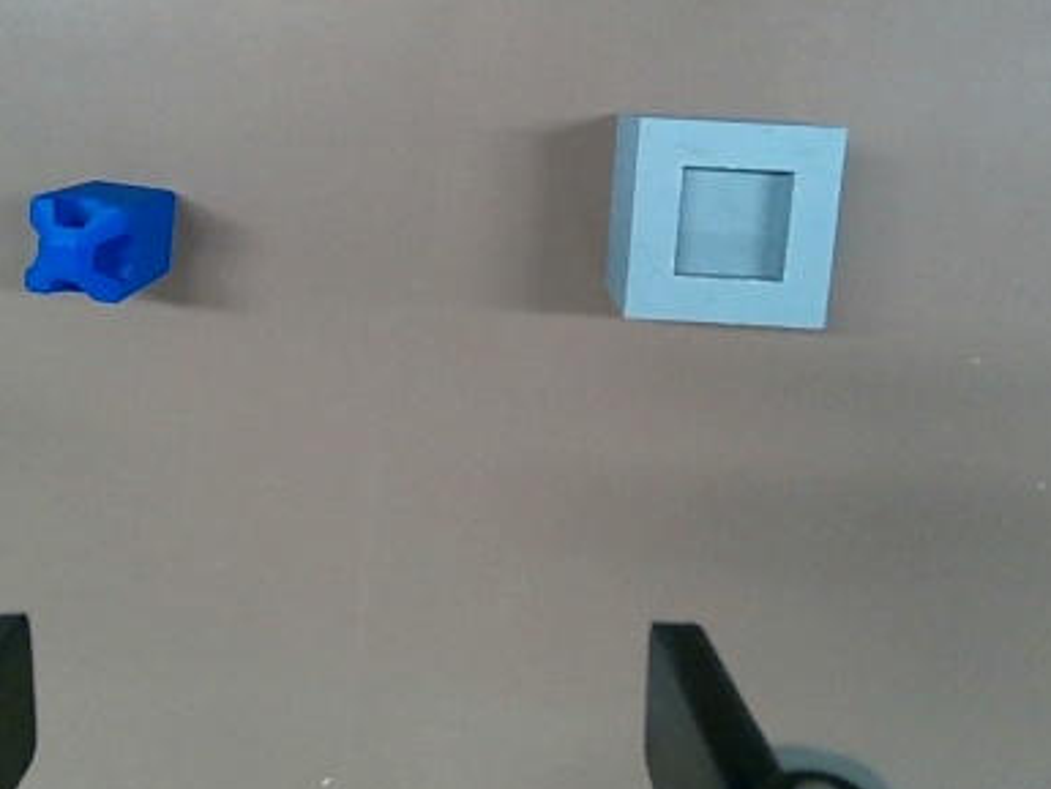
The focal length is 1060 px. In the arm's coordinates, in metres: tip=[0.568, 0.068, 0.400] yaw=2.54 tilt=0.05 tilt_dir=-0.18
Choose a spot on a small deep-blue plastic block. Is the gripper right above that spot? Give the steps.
Small deep-blue plastic block: at (105, 236)
Going straight down, the gripper lands at: (441, 247)
Offset right in the image ≈ -0.149 m
Offset up in the image ≈ 0.019 m
Image right, in the arm's axes = (cos(yaw), sin(yaw)) = (cos(2.54), sin(2.54)) = (-0.824, 0.566)
Image up, in the arm's axes = (-sin(yaw), cos(yaw)) = (-0.566, -0.824)
Move = offset right * image right + offset up * image up = -0.149 * (-0.824, 0.566) + 0.019 * (-0.566, -0.824) = (0.112, -0.100) m
Goal = tip + move = (0.568, 0.068) + (0.112, -0.100) = (0.680, -0.032) m
Length of the move = sqrt(0.112^2 + (-0.100)^2) = 0.150 m
Lined up (within 0.02 m)? 0.150 >= 0.02, so no
